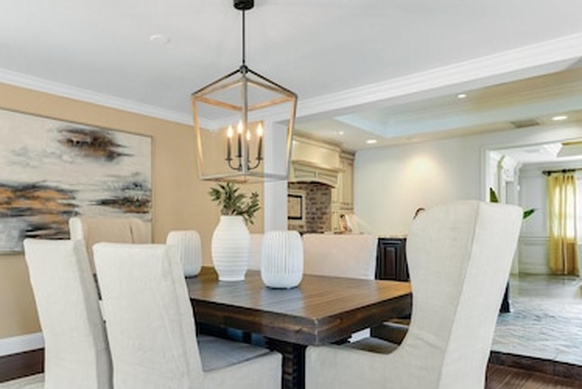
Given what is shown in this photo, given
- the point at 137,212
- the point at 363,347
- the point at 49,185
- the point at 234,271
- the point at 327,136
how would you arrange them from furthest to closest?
the point at 327,136
the point at 137,212
the point at 49,185
the point at 234,271
the point at 363,347

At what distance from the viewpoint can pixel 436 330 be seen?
4.40ft

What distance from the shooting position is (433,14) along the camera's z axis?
113 inches

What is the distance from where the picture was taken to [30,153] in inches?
138

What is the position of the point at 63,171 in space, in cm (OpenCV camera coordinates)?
(-197, -19, 368)

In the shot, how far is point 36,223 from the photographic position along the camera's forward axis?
3475mm

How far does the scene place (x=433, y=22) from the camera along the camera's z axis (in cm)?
297

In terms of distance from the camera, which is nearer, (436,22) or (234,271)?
(234,271)

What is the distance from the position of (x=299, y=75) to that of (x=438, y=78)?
1.10 meters

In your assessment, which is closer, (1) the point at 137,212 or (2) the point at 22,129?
(2) the point at 22,129

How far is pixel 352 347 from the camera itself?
5.94 feet

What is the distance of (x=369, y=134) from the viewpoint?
628cm

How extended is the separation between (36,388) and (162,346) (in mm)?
1709

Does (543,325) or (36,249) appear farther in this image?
(543,325)

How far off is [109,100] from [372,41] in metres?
2.44

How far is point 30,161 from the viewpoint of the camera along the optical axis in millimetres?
3492

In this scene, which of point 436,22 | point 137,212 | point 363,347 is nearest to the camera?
point 363,347

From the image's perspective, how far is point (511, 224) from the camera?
151 centimetres

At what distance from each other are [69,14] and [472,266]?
259 cm

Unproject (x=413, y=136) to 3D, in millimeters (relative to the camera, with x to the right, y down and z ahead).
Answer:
(1636, -756, 6411)

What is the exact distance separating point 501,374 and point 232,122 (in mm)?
3530

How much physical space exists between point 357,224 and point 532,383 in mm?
3927

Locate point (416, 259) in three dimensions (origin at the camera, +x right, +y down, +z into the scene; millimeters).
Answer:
(377, 204, 1382)
